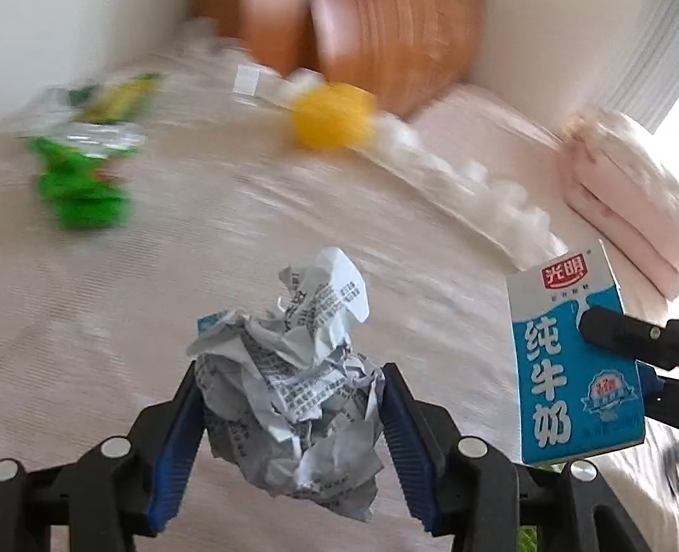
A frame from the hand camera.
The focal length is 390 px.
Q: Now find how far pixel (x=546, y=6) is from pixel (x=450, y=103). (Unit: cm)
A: Estimated: 72.2 centimetres.
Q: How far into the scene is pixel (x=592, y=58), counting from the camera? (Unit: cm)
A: I'd estimate 124.6 centimetres.
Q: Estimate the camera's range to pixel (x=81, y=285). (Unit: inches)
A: Around 8.4 inches.
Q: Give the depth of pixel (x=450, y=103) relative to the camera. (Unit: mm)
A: That's 1325 millimetres.
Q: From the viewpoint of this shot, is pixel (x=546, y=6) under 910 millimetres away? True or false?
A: False.
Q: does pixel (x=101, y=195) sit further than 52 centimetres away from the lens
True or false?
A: False.
